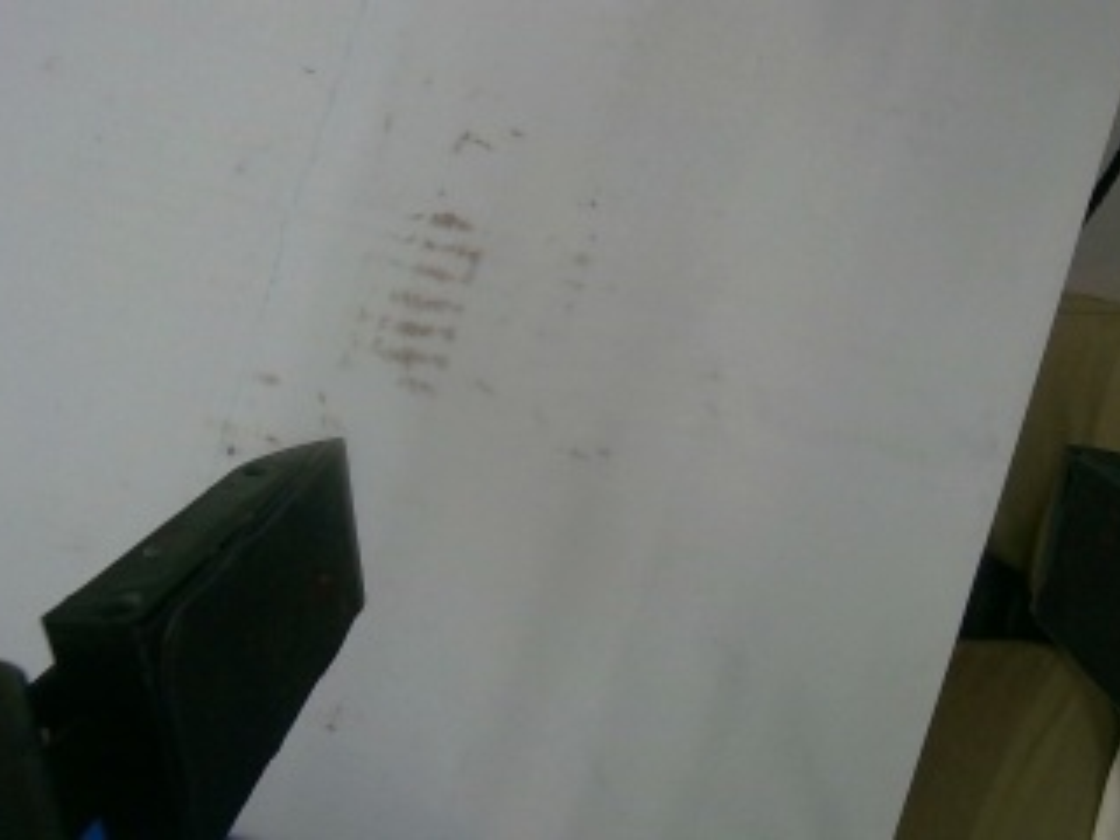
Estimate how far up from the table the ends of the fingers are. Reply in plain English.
The fingertips are 18.4 centimeters off the table.
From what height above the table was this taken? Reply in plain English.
The camera is 29.8 centimeters above the table.
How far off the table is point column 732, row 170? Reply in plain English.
Point column 732, row 170 is 0.0 centimeters above the table.
